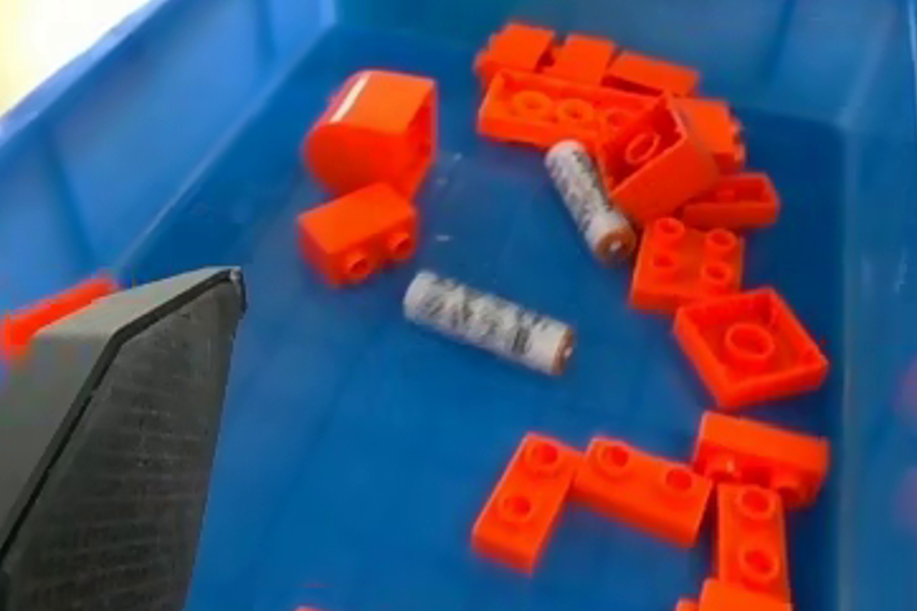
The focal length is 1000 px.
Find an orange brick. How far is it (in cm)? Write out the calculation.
Pixel: (634, 488)
Endpoints: (579, 466), (702, 513)
Apparent size = √((702 - 579)² + (513 - 466)²) = 132 px
True size ≈ 3.0 cm
Depth = focal length · true size / apparent size = 1000 · 3.0 / 132 = 22.7 cm
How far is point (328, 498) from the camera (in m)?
0.233
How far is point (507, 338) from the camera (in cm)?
26.0
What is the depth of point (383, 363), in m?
0.264
